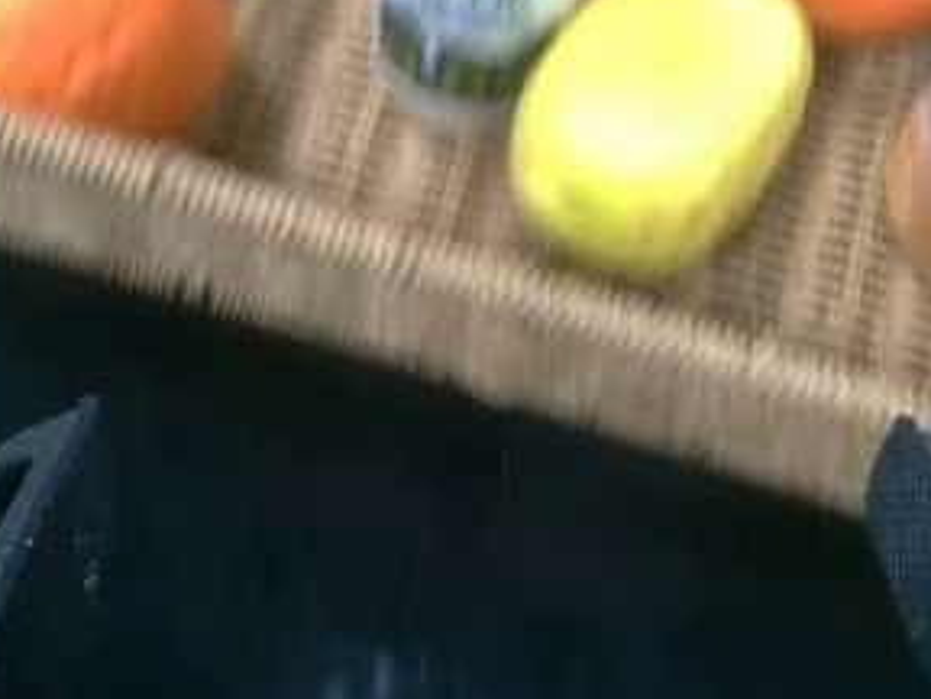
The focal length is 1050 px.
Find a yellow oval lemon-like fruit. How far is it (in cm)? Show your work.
Position in the image: (667, 85)
Edges: (557, 42), (764, 180)
Apparent size = sqrt((764 - 557)^2 + (180 - 42)^2) = 249 px
True size ≈ 5.9 cm
Depth = focal length * true size / apparent size = 1050 * 5.9 / 249 = 24.9 cm
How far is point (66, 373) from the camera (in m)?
0.282
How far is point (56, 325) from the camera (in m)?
0.285
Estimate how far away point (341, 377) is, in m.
0.285
